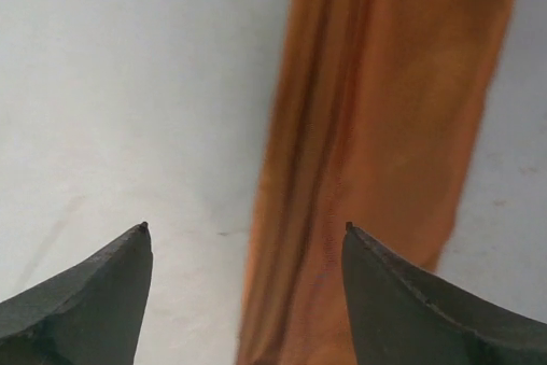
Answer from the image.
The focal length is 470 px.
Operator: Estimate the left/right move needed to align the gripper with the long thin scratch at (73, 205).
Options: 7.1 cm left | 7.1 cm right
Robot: 7.1 cm left
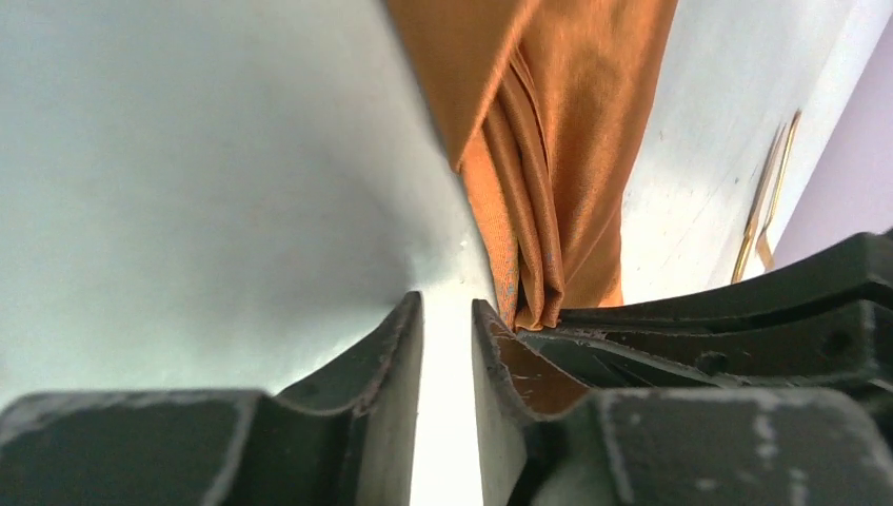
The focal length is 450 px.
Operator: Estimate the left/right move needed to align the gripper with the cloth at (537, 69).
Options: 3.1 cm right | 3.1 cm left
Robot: 3.1 cm right
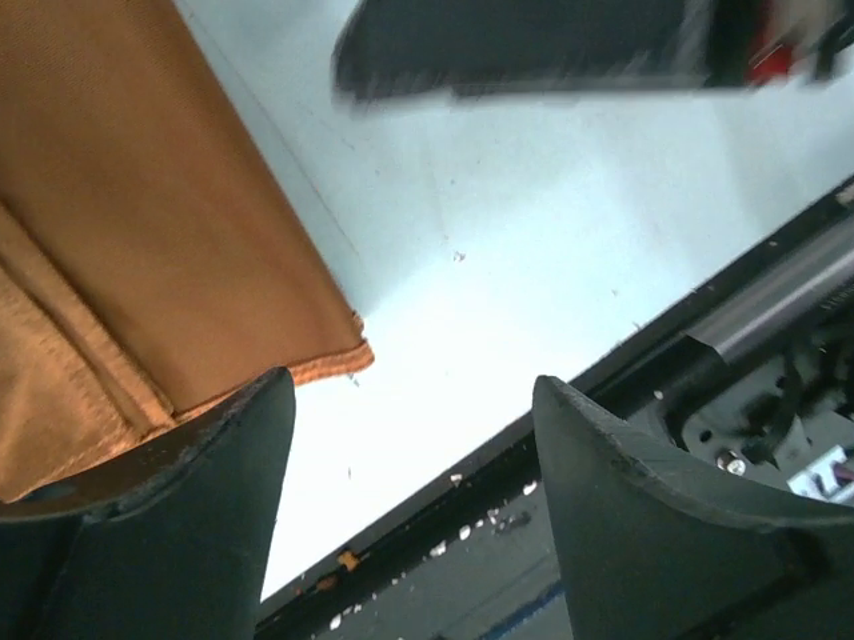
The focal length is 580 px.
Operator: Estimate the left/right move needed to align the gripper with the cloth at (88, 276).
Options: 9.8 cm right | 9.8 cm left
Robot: 9.8 cm left
